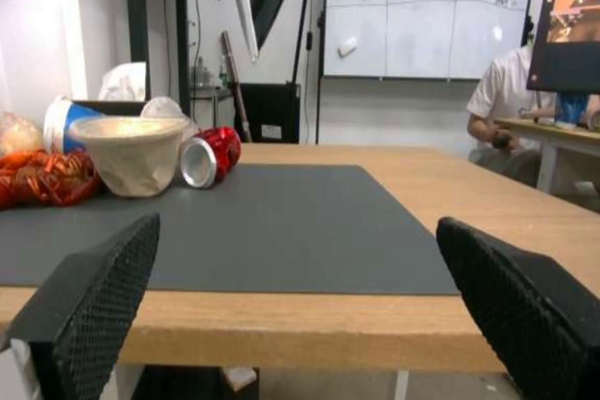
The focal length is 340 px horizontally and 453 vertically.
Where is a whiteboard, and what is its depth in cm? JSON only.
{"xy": [413, 18], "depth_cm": 239.2}
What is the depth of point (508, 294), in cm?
8.6
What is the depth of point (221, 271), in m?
0.260
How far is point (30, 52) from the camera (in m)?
0.751
